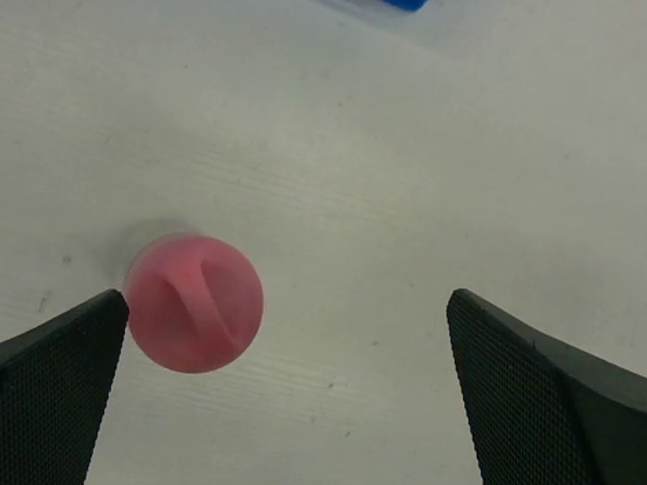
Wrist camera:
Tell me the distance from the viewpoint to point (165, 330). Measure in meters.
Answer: 0.153 meters
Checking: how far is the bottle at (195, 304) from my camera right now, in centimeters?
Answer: 15.1 centimeters
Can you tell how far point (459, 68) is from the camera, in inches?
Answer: 12.8 inches
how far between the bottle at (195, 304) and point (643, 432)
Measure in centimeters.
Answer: 11.3 centimeters
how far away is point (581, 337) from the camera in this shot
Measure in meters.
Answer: 0.371 meters
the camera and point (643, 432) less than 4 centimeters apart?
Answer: no
